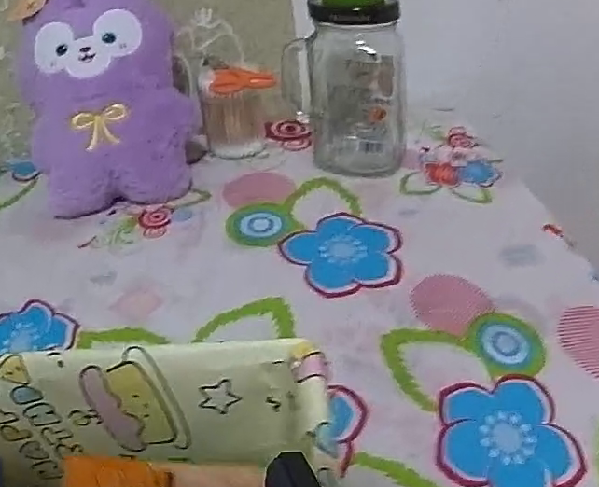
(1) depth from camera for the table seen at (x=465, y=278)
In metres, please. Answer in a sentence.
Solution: In this image, the depth of the table seen at (x=465, y=278) is roughly 0.373 metres.
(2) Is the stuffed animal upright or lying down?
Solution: Upright
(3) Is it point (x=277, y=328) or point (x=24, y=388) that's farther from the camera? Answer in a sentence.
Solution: Comparing point (x=24, y=388) and point (x=277, y=328), the more distant object is point (x=277, y=328).
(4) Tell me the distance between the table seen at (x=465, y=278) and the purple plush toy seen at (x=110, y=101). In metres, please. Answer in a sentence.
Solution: The estimated distance from the purple plush toy seen at (x=110, y=101) to the table seen at (x=465, y=278) is 0.295 metres.
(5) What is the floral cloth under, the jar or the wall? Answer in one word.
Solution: Jar
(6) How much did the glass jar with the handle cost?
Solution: Can't tell from the photo
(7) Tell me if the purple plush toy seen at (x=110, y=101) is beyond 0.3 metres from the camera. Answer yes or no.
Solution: Yes.
